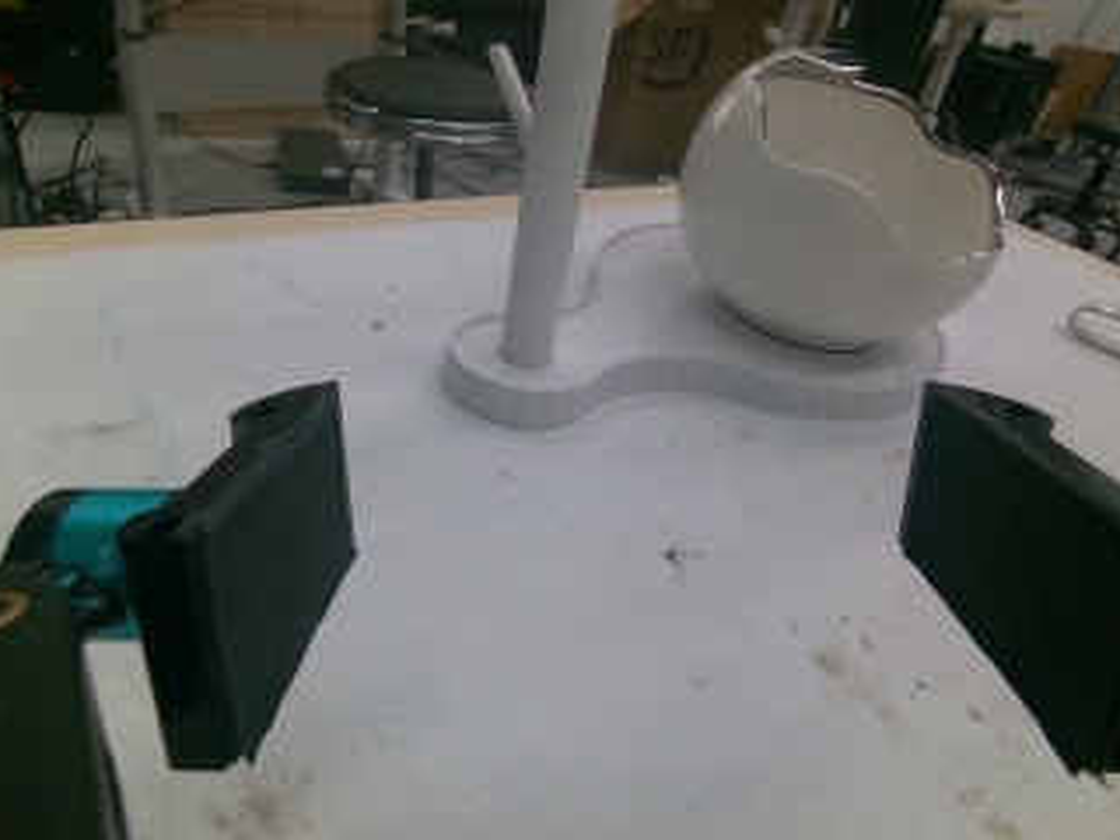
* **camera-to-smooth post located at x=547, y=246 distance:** 25 cm
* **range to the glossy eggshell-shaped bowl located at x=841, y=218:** 27 cm
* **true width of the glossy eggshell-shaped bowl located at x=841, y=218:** 13 cm
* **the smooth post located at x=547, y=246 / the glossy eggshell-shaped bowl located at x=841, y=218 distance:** 11 cm
